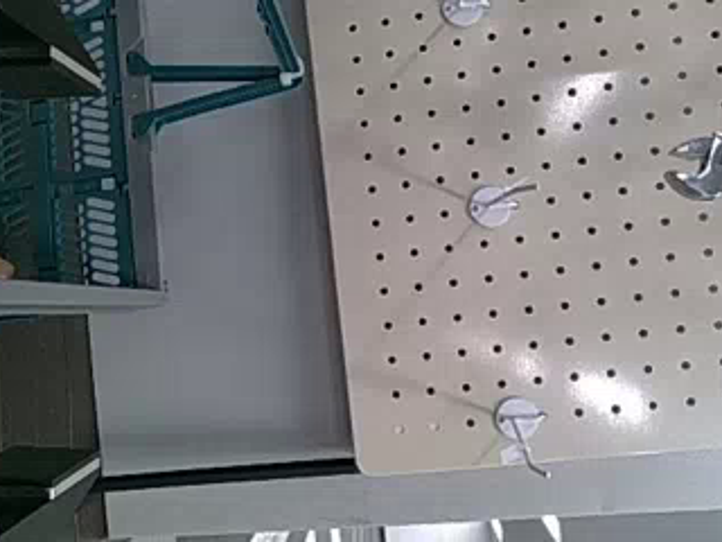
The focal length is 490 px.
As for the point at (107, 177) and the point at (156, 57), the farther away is the point at (156, 57).
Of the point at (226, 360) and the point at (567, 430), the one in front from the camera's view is the point at (567, 430).
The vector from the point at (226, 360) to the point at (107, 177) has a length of 20.4 centimeters.
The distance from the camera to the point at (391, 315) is 41.1 centimeters.
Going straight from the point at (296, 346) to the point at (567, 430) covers 24.0 centimeters.
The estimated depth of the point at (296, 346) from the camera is 45.5 centimeters.
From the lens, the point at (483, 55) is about 41.7 centimeters away.
